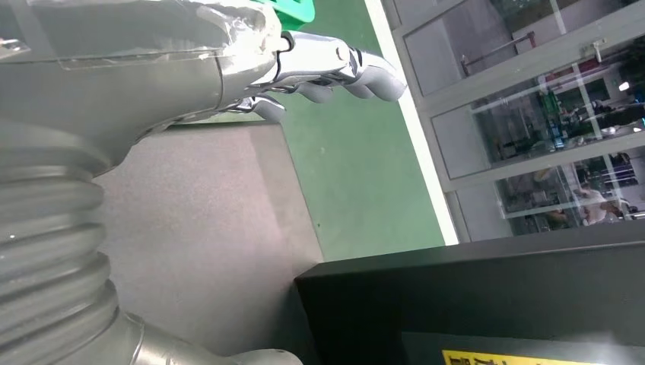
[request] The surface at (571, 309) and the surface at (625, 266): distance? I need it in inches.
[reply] 1.2
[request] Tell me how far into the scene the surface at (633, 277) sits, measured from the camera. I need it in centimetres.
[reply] 14.4
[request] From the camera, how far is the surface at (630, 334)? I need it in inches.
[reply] 5.8
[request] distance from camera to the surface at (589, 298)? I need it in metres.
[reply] 0.154
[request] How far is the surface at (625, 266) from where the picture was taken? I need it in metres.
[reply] 0.145
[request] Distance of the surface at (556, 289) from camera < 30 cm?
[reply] Yes.
